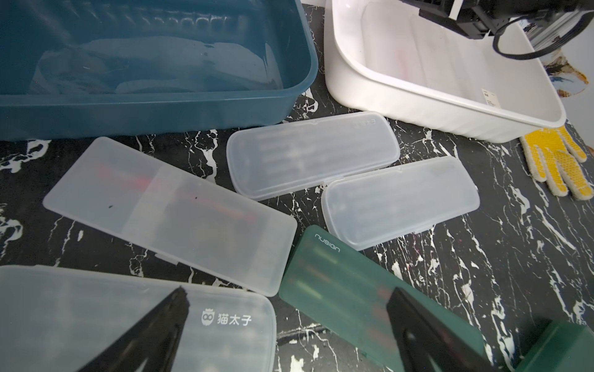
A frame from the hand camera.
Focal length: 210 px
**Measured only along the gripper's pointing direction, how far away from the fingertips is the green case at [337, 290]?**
~0.064 meters

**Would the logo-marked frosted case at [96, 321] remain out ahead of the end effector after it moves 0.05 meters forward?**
No

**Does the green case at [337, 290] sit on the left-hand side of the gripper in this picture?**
No

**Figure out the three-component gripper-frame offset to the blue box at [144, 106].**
Left by 0.115 meters / up by 0.063 meters / forward by 0.108 meters

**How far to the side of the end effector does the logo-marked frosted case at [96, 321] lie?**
Left by 0.147 meters

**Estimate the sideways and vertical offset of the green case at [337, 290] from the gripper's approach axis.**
Right by 0.043 meters / down by 0.080 meters

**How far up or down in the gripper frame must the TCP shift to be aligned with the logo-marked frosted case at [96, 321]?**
Down by 0.072 meters

